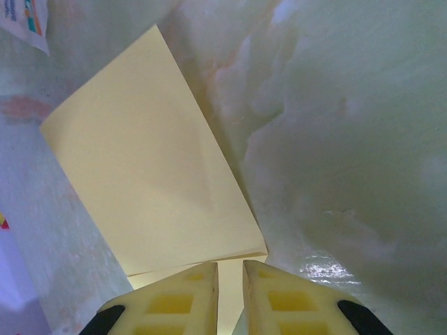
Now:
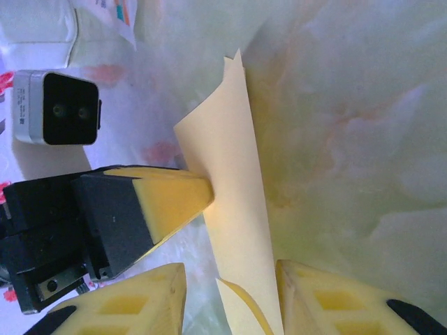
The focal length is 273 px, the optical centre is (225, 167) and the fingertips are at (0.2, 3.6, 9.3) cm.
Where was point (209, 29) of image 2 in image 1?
[114, 27]
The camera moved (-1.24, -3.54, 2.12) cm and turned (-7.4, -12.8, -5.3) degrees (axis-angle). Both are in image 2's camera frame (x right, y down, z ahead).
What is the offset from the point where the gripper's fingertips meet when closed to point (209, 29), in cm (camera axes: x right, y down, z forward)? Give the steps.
Same point in image 1: (114, 27)
Lens distortion: small
With the camera's turn undone = (114, 27) rotated by (7.4, 12.8, 5.3) degrees = (189, -18)
Disparity in y = -18 - 29 = -47 px
Pixels from centre = -18 - 167 = -185 px
Depth = (focal length * move down - pixels from centre * move ahead) / disparity = (273 * (-3.54) - (-185) * 2.12) / (-47) = (-966.42 - (-392.2)) / (-47) = -574.22 / (-47) = 12.2 cm
Right of the camera = (x - centre x) * depth / focal length = (209 - 225) * 12.2 / 273 = -0.7 cm
Down from the camera = (y - centre y) * depth / focal length = (29 - 167) * 12.2 / 273 = -6.2 cm
Offset = (right, down, depth) - fingertips = (-0.7, -6.2, 12.2) - (0.2, 3.6, 9.3) = (-0.9, -9.8, 2.9) cm
Between the fingers? no
